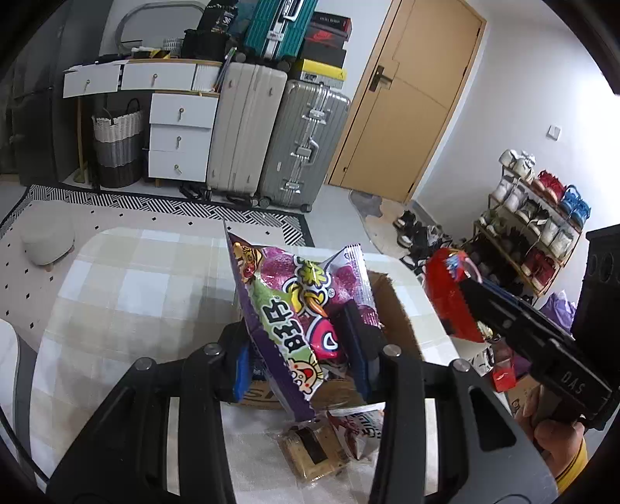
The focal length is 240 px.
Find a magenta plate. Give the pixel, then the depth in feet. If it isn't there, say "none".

none

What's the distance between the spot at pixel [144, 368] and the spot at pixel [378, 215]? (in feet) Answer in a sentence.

The vector from the spot at pixel [144, 368] to the spot at pixel [378, 215] has a length of 7.4 ft.

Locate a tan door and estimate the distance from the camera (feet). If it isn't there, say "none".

[407, 101], 6.3 ft

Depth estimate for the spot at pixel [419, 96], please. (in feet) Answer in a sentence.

The distance between the camera and the spot at pixel [419, 96] comes out to 6.3 ft.

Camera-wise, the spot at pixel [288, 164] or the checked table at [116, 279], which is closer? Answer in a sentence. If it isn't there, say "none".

Comparing the spot at pixel [288, 164] with the checked table at [116, 279], the nearer to the camera is the checked table at [116, 279].

